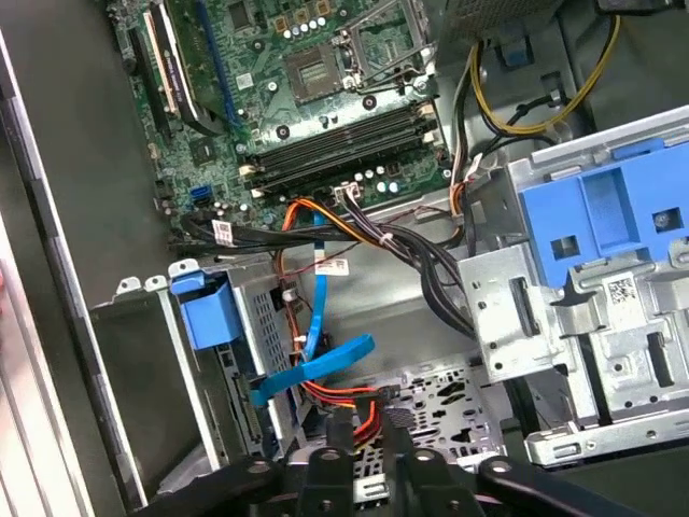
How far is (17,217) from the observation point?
220 millimetres

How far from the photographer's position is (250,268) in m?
0.27

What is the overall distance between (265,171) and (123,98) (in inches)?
5.42

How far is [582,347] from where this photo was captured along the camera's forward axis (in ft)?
0.65

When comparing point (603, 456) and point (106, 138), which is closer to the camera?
point (603, 456)

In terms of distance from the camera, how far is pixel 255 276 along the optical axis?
274mm

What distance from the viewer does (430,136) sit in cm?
32.0

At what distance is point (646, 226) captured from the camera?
7.14 inches

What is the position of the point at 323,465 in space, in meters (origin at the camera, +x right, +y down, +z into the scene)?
(-0.005, 0.051, 0.107)

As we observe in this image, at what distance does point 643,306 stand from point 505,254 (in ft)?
0.22

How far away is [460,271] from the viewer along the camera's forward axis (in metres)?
0.20

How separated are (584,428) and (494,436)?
4.9 centimetres

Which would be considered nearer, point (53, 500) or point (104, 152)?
point (104, 152)

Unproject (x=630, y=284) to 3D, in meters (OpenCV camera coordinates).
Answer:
(0.131, 0.009, 0.192)

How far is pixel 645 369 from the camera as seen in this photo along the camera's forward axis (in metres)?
0.20

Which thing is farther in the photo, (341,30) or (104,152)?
(341,30)

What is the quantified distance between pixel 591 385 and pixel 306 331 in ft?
0.62
